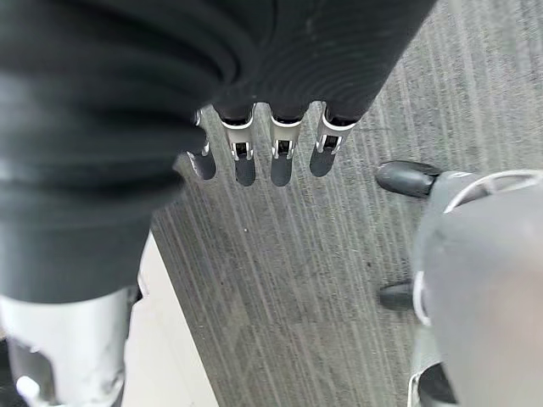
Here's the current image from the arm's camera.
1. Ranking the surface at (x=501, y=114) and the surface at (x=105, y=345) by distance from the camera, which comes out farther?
the surface at (x=501, y=114)
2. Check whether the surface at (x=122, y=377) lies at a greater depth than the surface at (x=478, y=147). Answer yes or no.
no
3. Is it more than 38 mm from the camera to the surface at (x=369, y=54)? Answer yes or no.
yes
